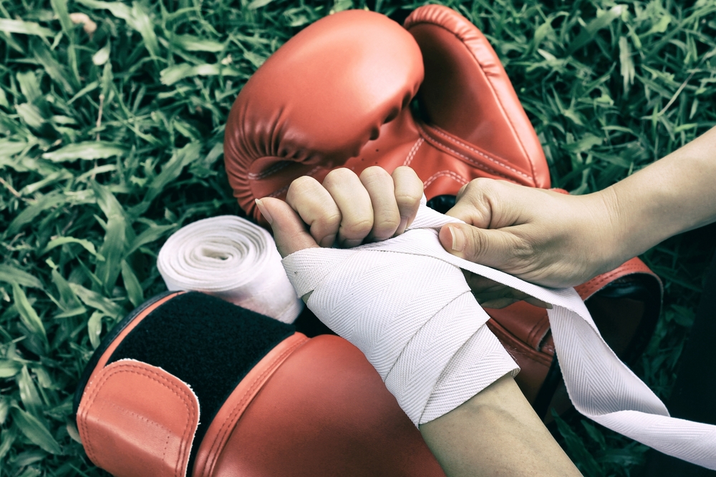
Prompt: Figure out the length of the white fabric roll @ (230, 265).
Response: 97 millimeters

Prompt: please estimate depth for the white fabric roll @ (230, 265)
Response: 412 millimeters

